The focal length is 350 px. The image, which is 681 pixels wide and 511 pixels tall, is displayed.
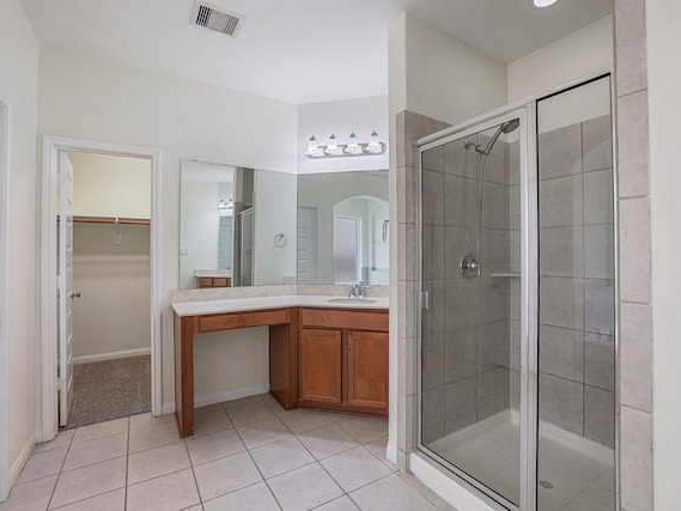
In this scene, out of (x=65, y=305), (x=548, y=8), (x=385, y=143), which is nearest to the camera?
(x=548, y=8)

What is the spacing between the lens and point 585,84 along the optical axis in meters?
1.29

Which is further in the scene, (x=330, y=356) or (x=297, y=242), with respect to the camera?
(x=297, y=242)

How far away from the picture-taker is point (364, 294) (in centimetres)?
299

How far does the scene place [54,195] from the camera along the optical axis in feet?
7.67

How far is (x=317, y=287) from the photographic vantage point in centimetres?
313

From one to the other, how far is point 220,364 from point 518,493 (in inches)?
89.4

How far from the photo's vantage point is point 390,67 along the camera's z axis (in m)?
2.11

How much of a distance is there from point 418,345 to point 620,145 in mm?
1371

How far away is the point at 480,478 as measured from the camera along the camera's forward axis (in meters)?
1.71

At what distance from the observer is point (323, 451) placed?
216cm

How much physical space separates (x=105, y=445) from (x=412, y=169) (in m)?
2.60

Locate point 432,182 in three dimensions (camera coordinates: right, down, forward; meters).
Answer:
(0.54, -0.43, 2.03)

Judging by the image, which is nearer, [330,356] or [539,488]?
[539,488]

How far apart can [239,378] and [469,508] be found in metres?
2.01

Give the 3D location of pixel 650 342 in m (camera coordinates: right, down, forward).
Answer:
(0.83, 0.24, 0.93)

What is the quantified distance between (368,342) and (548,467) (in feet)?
4.16

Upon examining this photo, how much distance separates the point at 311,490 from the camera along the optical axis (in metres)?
1.81

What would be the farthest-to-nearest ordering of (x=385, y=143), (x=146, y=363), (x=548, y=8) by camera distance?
(x=146, y=363) → (x=385, y=143) → (x=548, y=8)

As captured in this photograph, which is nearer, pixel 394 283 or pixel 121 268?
pixel 394 283

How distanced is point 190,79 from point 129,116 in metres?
0.56

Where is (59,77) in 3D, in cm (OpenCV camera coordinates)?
(-191, -121, 235)

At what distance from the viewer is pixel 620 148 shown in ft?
3.30
